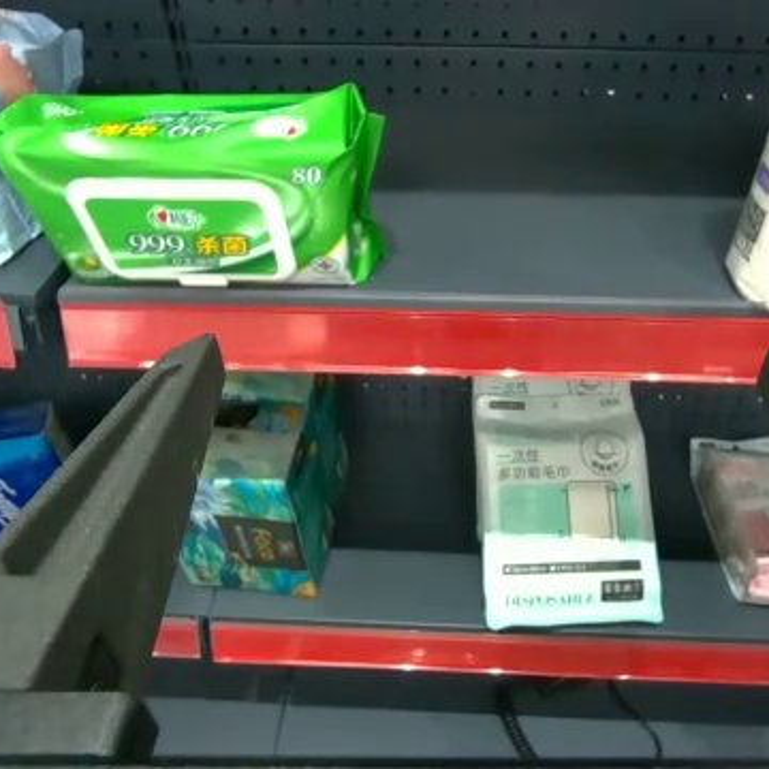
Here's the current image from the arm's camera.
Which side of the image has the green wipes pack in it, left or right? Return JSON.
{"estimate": "left"}
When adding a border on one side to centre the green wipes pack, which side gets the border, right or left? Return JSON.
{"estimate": "left"}
